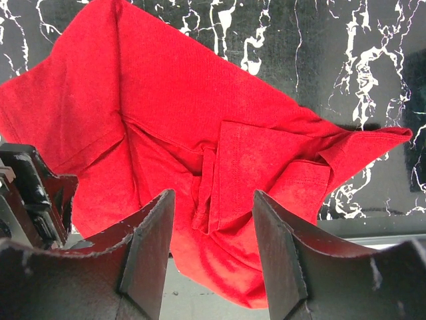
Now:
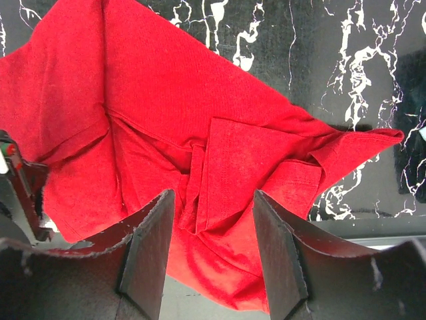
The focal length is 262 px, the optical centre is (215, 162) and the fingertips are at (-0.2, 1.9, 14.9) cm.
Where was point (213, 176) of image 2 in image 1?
[224, 177]
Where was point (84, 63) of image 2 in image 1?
[101, 74]
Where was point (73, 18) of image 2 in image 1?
[89, 31]
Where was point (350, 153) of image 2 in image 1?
[358, 152]
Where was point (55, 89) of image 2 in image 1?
[74, 100]
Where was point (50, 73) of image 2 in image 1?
[69, 84]
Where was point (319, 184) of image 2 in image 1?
[328, 183]
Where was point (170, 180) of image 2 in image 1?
[183, 182]
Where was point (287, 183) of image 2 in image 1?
[297, 182]
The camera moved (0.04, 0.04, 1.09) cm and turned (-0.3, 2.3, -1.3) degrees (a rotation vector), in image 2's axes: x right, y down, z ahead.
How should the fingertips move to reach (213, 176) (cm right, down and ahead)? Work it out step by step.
Same point in image 1: (224, 177)
Lens distortion: small
With the camera's turn undone = (224, 177) rotated by (0.3, -2.3, 1.3) degrees = (213, 176)
Shift in x = 213 − 213 = 0 px, too small to triangulate
Estimated depth ≈ 30.0 cm
Right of the camera = (x − centre x) × depth / focal length = (213 − 215) × 30.0 / 262 = -0.2 cm
Down from the camera = (y − centre y) × depth / focal length = (176 − 162) × 30.0 / 262 = 1.6 cm
Offset = (right, down, depth) − fingertips = (-0.2, 1.6, 30.0) − (-0.2, 1.9, 14.9) = (0.0, -0.3, 15.1) cm
Is that point where the fingertips would close? no
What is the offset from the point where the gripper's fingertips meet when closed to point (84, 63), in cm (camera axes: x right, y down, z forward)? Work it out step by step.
Same point in image 1: (101, 74)
Lens distortion: small
With the camera's turn undone = (101, 74) rotated by (0.3, -2.3, 1.3) degrees = (90, 68)
Shift in x = 90 − 84 = 6 px, too small to triangulate
Estimated depth ≈ 25.4 cm
Right of the camera ≈ -12.9 cm
Down from the camera ≈ -9.7 cm
Offset = (right, down, depth) − fingertips = (-12.9, -9.7, 25.4) − (-0.2, 1.9, 14.9) = (-12.7, -11.6, 10.5) cm
Is that point where the fingertips would close? no
